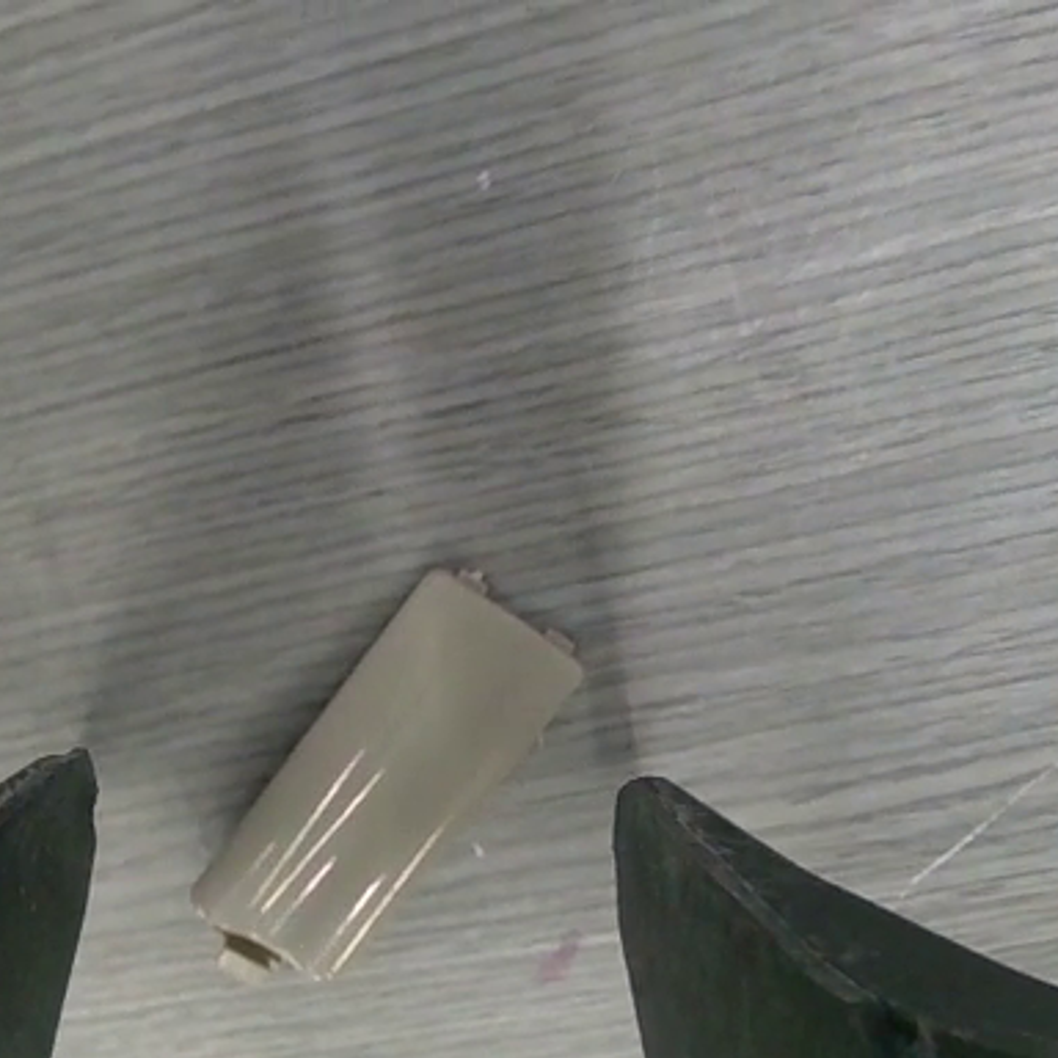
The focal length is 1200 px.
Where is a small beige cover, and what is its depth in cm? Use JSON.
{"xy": [389, 781], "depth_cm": 15.5}
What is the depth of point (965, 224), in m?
0.123
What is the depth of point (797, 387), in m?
0.131
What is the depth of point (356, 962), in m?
0.171
